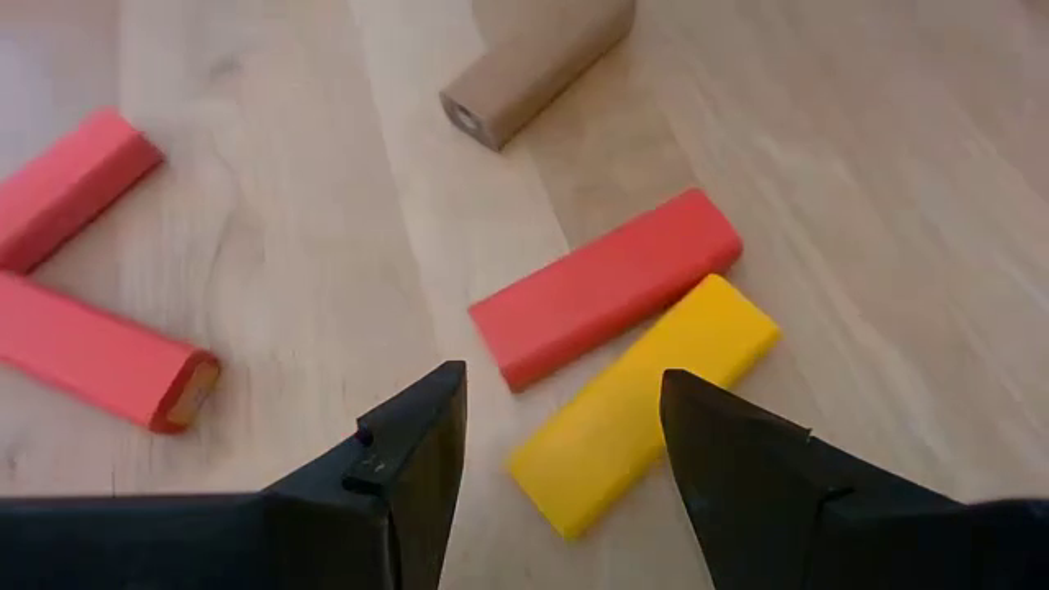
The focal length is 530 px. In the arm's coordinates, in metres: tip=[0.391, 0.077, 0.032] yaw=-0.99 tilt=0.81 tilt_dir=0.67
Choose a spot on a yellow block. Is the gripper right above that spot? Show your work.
Yellow block: at (644, 403)
Going straight down, the gripper lands at: (579, 416)
Error right in the picture ≈ 0.016 m
Error up in the picture ≈ 0.003 m
Picture right, in the arm's axes = (cos(yaw), sin(yaw)) = (cos(-0.99), sin(-0.99)) = (0.549, -0.836)
Picture up, in the arm's axes = (-sin(yaw), cos(yaw)) = (0.836, 0.549)
Move = error right · picture right + error up · picture up = 0.016 · (0.549, -0.836) + 0.003 · (0.836, 0.549) = (0.011, -0.012) m
Goal = tip + move = (0.391, 0.077) + (0.011, -0.012) = (0.402, 0.065) m
Length of the move = √(0.011² + (-0.012)²) = 0.016 m
Lined up (within 0.02 m)? 0.016 < 0.02, so yes
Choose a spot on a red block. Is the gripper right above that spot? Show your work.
Red block: at (605, 285)
Going straight down, the gripper lands at: (579, 416)
Error right in the picture ≈ 0.009 m
Error up in the picture ≈ 0.035 m
Picture right, in the arm's axes = (cos(yaw), sin(yaw)) = (cos(-0.99), sin(-0.99)) = (0.549, -0.836)
Picture up, in the arm's axes = (-sin(yaw), cos(yaw)) = (0.836, 0.549)
Move = error right · picture right + error up · picture up = 0.009 · (0.549, -0.836) + 0.035 · (0.836, 0.549) = (0.034, 0.012) m
Goal = tip + move = (0.391, 0.077) + (0.034, 0.012) = (0.425, 0.089) m
Length of the move = √(0.034² + 0.012²) = 0.036 m
Lined up (within 0.02 m)? 0.036 ≥ 0.02, so no
